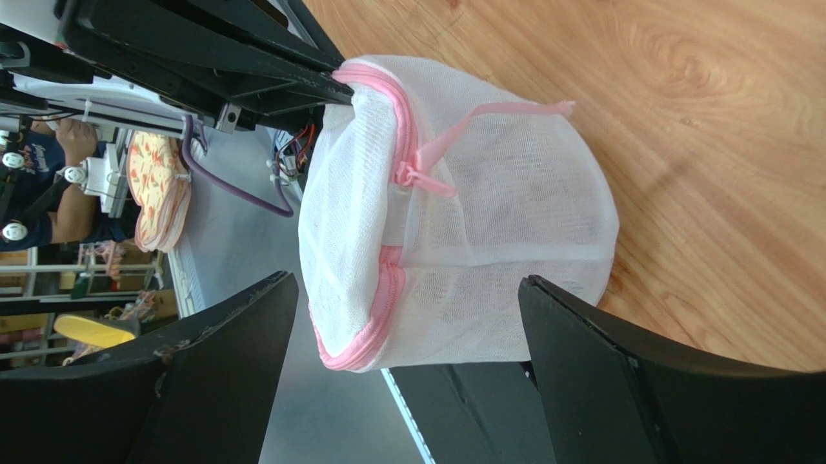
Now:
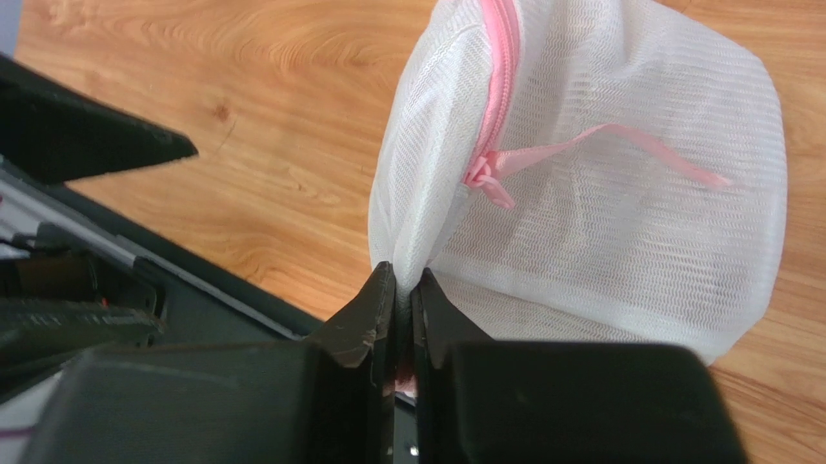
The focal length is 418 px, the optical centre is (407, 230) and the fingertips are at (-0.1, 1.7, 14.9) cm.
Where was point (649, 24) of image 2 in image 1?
out of view
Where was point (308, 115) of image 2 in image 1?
[526, 32]
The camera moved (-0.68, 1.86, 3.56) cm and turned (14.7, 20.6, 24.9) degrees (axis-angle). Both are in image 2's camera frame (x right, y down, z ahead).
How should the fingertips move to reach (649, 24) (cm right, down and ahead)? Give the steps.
Same point in image 1: out of view, so can't triangulate
Estimated depth ≈ 18.0 cm
Right of the camera ≈ 10.6 cm
Down from the camera ≈ -9.0 cm
Offset = (right, down, depth) - fingertips = (10.6, -9.0, 18.0) - (-0.1, 1.7, 14.9) = (10.7, -10.7, 3.1) cm
Between the fingers? no
